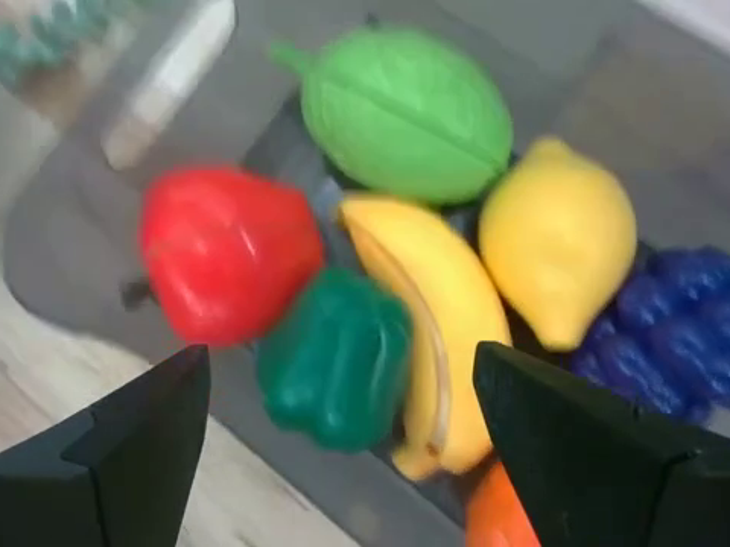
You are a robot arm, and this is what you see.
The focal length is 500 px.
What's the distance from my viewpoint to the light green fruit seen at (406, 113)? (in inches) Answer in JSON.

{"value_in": 5.6}

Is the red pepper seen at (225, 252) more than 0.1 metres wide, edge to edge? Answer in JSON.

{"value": false}

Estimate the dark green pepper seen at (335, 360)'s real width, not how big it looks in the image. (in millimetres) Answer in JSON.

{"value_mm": 42}

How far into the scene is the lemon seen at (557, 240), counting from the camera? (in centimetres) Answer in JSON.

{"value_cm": 13.9}

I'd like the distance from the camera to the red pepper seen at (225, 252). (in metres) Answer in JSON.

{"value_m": 0.143}

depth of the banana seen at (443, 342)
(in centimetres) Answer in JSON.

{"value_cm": 14.7}

